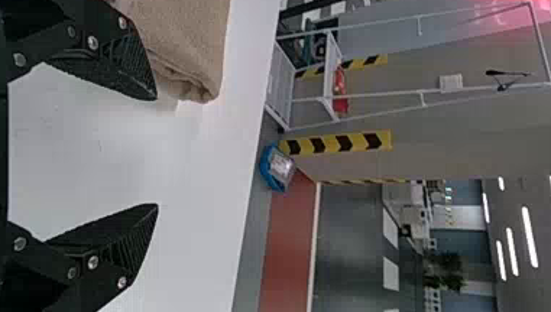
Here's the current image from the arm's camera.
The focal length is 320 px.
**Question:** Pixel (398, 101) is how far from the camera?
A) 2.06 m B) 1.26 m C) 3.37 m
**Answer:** A) 2.06 m

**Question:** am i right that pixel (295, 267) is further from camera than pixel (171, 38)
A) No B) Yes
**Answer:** B) Yes

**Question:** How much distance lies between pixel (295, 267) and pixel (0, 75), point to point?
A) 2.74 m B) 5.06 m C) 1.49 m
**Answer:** A) 2.74 m

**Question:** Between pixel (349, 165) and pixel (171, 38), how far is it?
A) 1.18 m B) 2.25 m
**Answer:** B) 2.25 m

